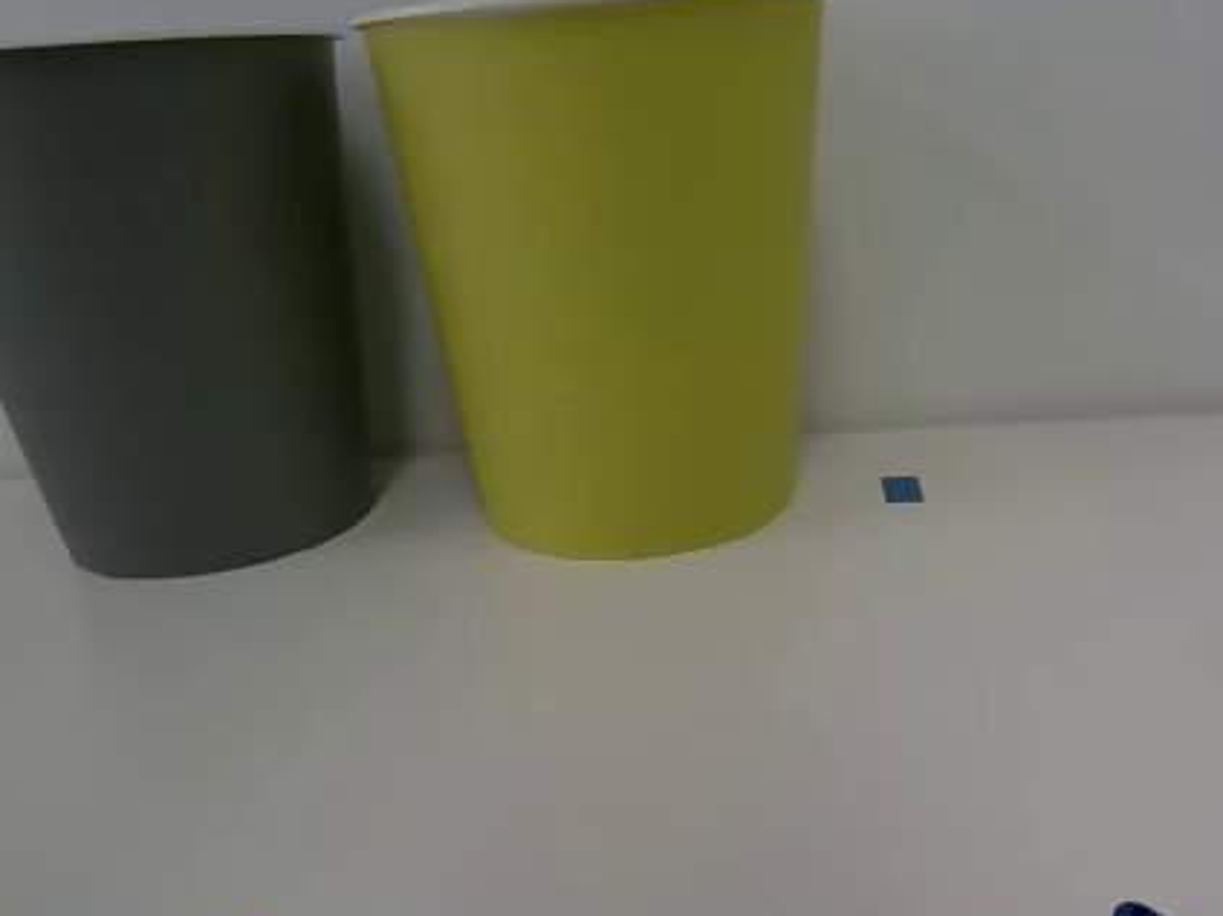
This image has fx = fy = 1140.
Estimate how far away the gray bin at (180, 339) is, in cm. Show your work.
Physical size ≈ 22.9 cm
Opposite edges: (152, 41), (196, 570)
Size in the image = √((196 − 152)² + (570 − 41)²) = 531 px
Distance from the camera = focal length × physical size / size in the image = 1140 × 22.9 / 531 = 49.2 cm
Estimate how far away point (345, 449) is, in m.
0.572
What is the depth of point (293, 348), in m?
0.525
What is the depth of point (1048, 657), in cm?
42.0
